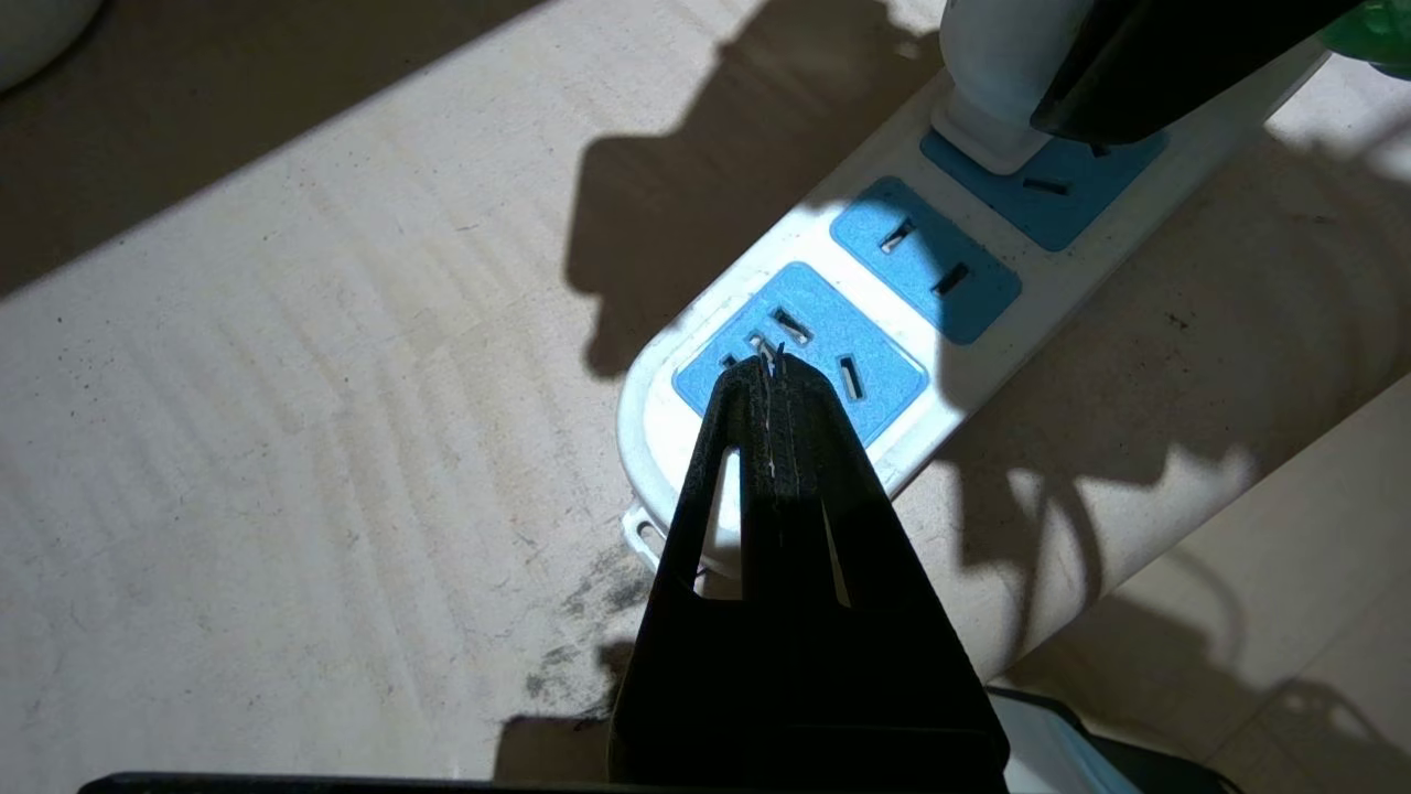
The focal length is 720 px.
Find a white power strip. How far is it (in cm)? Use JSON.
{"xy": [972, 367], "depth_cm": 14.6}
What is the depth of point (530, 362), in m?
0.184
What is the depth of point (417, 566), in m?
0.169
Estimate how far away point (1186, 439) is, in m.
0.171
